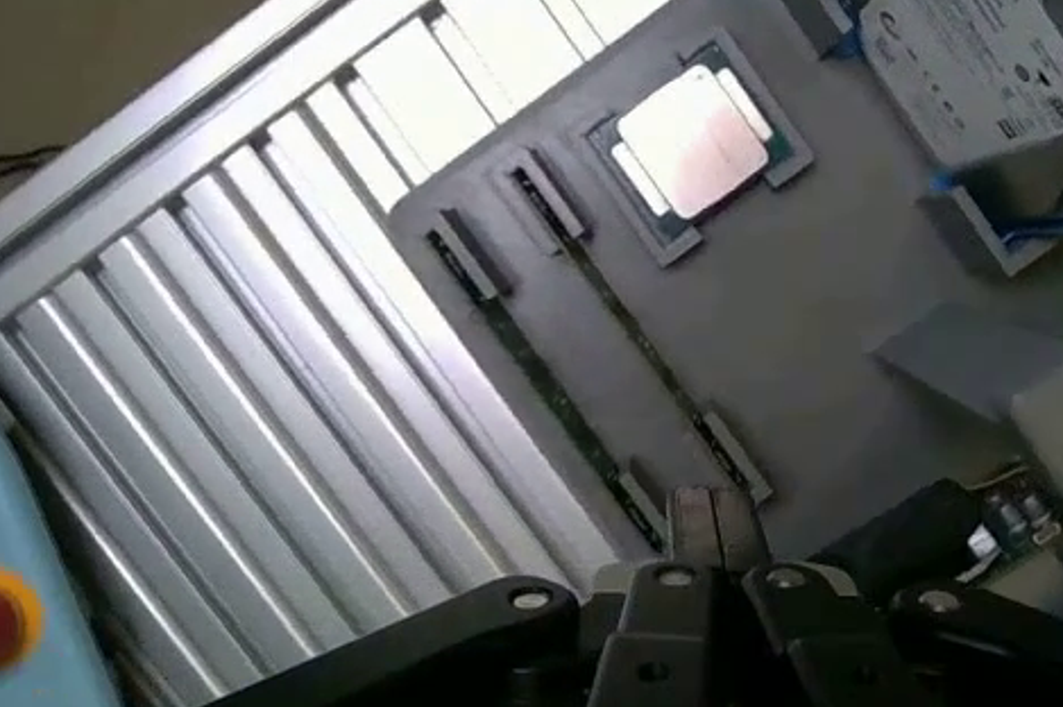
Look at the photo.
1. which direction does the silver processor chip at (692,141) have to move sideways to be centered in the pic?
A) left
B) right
A
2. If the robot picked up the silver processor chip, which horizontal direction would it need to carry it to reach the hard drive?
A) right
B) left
A
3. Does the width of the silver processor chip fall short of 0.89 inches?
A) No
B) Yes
A
